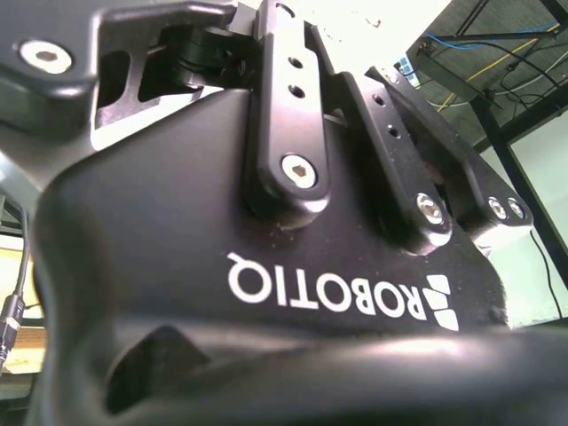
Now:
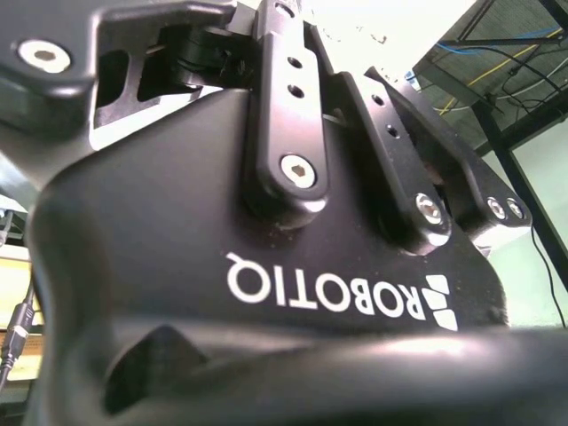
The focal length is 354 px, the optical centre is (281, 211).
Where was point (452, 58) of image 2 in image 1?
[450, 53]
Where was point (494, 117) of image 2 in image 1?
[493, 113]
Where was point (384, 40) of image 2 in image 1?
[379, 24]
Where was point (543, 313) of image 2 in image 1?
[541, 307]
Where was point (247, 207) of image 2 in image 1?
moved
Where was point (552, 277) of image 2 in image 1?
[550, 271]
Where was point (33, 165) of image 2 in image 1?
moved
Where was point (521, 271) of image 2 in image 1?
[520, 265]
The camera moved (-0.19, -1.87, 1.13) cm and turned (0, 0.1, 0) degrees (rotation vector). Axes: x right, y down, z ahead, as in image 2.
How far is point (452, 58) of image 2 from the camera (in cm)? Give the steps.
Same point in image 1: (450, 53)
Lens distortion: small
Without the rotation = (450, 53) rotated by (0, -0.1, 0) degrees = (449, 53)
Parallax in y = 53 - 58 = -5 px, too small to triangulate
Depth by eye ≈ 110.0 cm
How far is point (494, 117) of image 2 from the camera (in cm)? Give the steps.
Same point in image 1: (493, 113)
Lens distortion: small
Without the rotation = (493, 113) rotated by (0, -0.1, 0) degrees = (492, 113)
Parallax in y = 113 - 117 = -4 px, too small to triangulate
Depth by eye ≈ 128.0 cm
